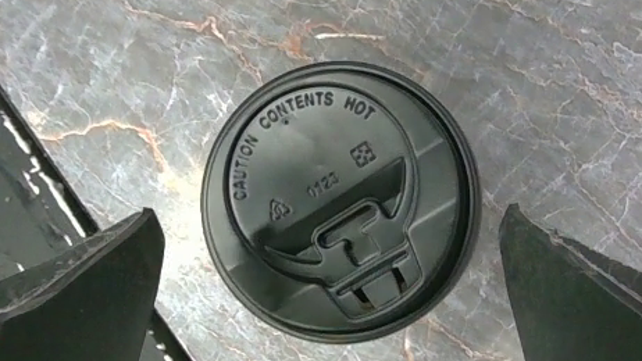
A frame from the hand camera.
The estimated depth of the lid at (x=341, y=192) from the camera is 7.2 inches.
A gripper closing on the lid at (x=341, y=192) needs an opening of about 3.3 inches.
